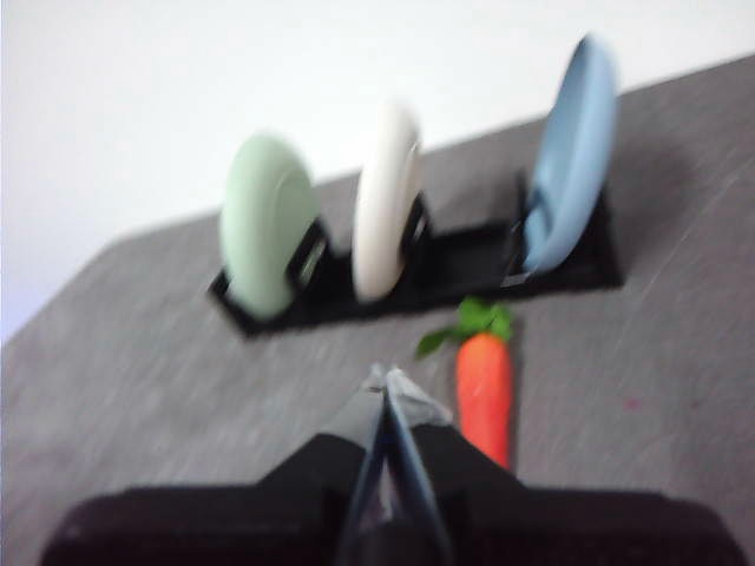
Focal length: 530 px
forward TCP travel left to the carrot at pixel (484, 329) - 27 cm
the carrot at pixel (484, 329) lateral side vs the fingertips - right
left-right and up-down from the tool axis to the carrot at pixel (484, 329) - 8 cm right and 12 cm down
